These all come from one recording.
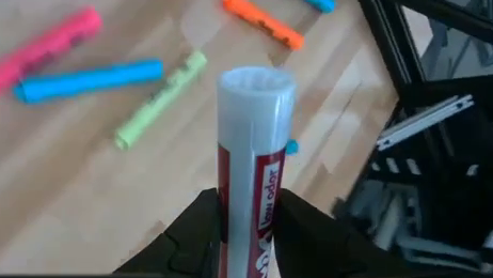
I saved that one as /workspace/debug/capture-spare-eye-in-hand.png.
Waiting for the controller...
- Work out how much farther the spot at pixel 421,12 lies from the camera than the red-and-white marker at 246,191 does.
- 42.0 centimeters farther.
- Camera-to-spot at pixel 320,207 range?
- Approximately 49.6 centimeters.
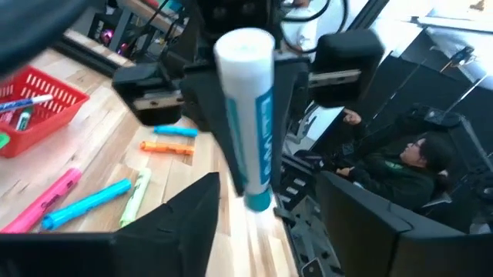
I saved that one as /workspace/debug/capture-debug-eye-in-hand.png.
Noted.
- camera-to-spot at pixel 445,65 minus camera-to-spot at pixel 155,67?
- The spot at pixel 445,65 is 245.0 centimeters farther back.
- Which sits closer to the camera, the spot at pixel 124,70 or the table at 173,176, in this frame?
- The spot at pixel 124,70 is nearer the lens.
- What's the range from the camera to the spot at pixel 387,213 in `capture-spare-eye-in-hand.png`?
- 222.3 centimeters.
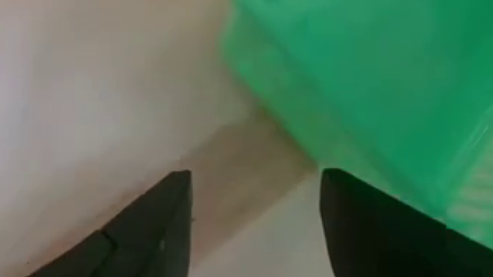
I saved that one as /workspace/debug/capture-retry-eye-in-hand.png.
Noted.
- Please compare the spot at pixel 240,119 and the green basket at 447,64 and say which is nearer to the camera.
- That would be the spot at pixel 240,119.
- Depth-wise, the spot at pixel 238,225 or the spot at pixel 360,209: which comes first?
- The spot at pixel 360,209 is nearer.
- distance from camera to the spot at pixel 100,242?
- The camera is 7.0 centimeters from the spot at pixel 100,242.
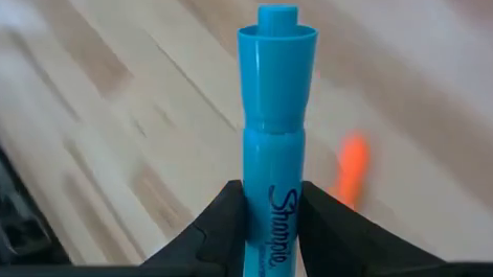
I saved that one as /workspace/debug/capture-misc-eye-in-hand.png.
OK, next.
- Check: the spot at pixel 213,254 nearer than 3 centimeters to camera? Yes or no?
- No.
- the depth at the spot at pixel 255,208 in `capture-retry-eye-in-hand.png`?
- It's 14.1 centimeters away.
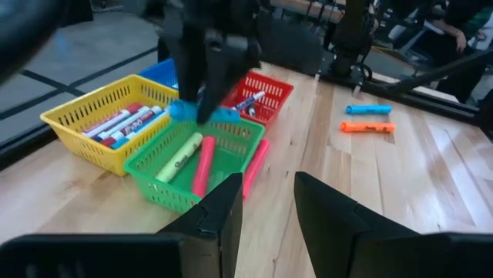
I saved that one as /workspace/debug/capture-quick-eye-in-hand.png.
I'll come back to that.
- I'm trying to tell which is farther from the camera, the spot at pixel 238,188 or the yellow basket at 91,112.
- the yellow basket at 91,112
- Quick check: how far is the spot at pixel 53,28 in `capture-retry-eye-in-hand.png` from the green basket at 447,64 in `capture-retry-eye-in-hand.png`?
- Estimated: 13.2 centimeters.
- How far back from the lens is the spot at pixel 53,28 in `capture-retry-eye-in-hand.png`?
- About 12.3 centimeters from the camera.
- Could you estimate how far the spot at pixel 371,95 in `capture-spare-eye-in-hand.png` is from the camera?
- The spot at pixel 371,95 in `capture-spare-eye-in-hand.png` sits about 57.8 centimeters away.
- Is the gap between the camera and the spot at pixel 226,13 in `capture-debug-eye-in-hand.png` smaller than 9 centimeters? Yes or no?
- No.
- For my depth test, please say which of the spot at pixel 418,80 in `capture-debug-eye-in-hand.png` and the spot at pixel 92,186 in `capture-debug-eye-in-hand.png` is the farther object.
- The farther one is the spot at pixel 418,80 in `capture-debug-eye-in-hand.png`.
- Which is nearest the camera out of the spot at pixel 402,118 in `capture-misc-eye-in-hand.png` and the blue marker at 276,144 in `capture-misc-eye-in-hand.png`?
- The blue marker at 276,144 in `capture-misc-eye-in-hand.png` is closest.
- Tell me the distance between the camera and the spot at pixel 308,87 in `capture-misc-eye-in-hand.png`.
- Depth: 8.1 centimeters.
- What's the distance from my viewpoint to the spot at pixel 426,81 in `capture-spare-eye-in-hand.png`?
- The spot at pixel 426,81 in `capture-spare-eye-in-hand.png` sits about 61.1 centimeters away.
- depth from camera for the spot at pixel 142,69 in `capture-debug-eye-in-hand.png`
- I'd estimate 17.4 centimeters.
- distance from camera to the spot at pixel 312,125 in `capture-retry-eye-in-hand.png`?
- The spot at pixel 312,125 in `capture-retry-eye-in-hand.png` sits about 14.0 centimeters away.
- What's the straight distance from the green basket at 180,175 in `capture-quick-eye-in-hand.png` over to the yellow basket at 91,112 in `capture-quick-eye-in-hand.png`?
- Roughly 15.1 centimeters in a straight line.
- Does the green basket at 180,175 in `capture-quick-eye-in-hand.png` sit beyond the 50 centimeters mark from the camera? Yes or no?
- No.
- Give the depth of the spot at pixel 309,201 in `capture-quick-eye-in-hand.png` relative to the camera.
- Maybe 8.7 centimeters.
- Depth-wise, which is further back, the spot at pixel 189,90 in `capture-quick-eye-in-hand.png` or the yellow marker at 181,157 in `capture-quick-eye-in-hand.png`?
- the yellow marker at 181,157 in `capture-quick-eye-in-hand.png`
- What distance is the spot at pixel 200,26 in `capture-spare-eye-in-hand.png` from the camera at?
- Its depth is about 35.4 centimeters.
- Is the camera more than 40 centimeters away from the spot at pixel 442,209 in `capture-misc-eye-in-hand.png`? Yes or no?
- No.
